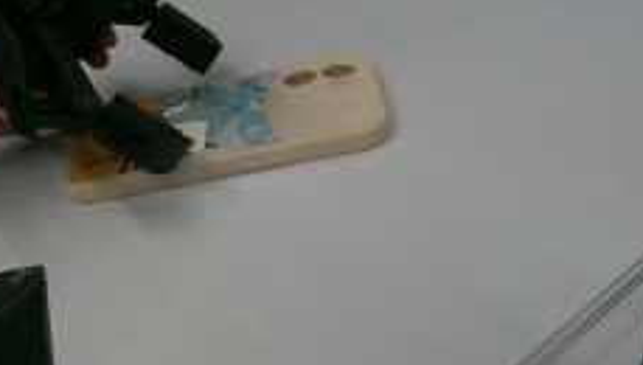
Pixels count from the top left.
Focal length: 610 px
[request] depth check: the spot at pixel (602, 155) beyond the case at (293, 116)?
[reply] no
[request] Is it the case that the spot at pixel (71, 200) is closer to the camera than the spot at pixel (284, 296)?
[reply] no
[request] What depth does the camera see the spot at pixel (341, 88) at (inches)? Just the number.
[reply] 12.7
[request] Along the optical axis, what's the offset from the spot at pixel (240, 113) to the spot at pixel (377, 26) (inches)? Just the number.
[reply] 2.6
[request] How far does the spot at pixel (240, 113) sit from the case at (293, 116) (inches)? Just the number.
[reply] 1.1
